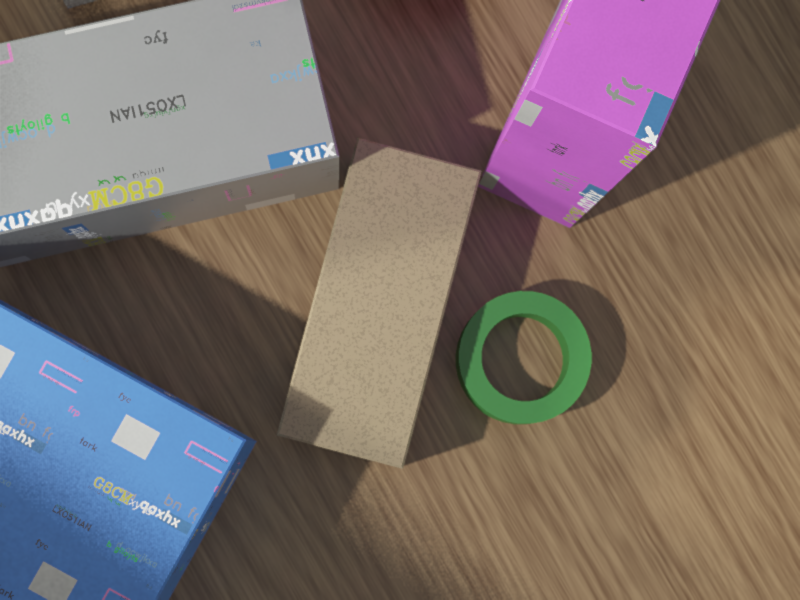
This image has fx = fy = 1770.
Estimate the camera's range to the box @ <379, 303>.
Approximately 61.7 centimetres.
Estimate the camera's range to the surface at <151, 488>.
Approximately 57.1 centimetres.
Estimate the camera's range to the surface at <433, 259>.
Approximately 61.9 centimetres.
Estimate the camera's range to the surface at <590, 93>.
Approximately 48.6 centimetres.
